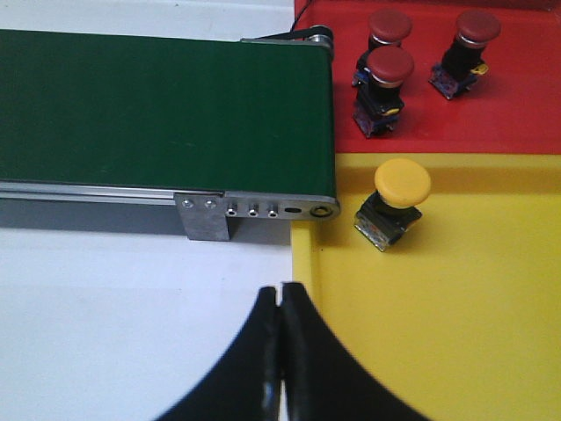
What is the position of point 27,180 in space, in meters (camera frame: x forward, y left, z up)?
(0.288, 0.168, 0.020)

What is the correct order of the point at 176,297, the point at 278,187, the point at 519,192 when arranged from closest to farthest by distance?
1. the point at 278,187
2. the point at 176,297
3. the point at 519,192

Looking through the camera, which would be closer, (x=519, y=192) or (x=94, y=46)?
(x=94, y=46)

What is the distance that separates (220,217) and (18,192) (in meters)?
0.135

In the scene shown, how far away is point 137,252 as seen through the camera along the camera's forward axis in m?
0.344

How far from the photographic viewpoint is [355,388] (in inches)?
2.72

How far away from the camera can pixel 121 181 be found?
0.291 metres

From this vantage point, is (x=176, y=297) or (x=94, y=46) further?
(x=94, y=46)

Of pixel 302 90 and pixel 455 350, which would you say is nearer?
pixel 455 350

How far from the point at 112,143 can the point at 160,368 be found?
0.160 meters

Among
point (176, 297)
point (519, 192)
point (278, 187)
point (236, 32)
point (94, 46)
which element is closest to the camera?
point (278, 187)

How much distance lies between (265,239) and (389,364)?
0.130 m

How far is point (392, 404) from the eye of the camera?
0.064 m

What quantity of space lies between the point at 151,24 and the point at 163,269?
11.63 inches

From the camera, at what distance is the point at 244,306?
12.82 inches

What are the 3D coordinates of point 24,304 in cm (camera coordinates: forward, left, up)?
(32.1, 18.8, -6.9)

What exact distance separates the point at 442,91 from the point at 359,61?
91 millimetres

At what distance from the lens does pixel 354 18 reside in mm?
492

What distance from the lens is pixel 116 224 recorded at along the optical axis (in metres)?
0.355

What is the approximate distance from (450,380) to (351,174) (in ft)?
0.546

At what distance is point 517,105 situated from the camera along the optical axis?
430mm

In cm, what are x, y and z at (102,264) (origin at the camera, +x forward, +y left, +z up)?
(33.8, 13.8, -4.2)

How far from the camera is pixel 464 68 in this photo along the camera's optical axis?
0.399 m
